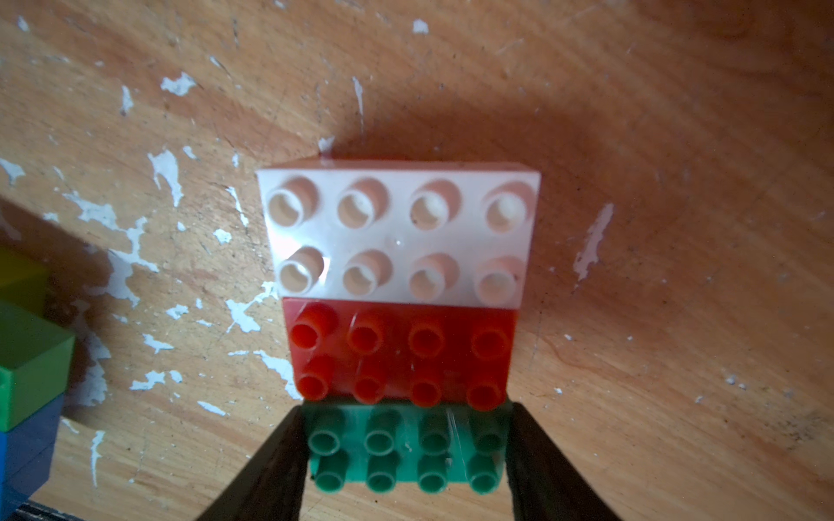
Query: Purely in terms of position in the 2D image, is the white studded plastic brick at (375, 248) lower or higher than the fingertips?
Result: higher
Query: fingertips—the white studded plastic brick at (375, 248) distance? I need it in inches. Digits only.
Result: 2.3
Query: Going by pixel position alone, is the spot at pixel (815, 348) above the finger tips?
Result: yes
